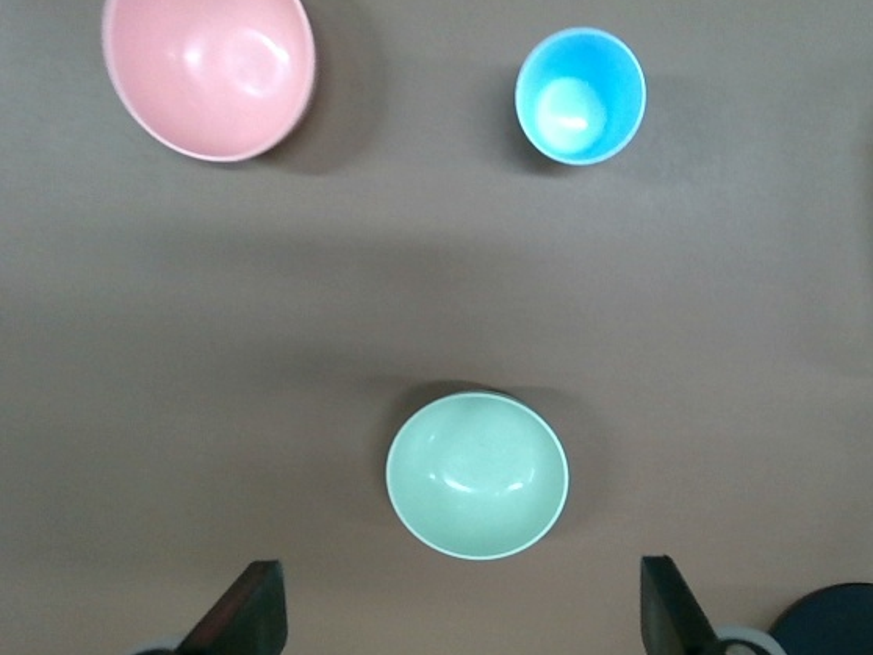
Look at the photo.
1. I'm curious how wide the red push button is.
I can't spot any red push button.
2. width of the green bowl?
roughly 135 mm
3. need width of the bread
This photo doesn't show any bread.
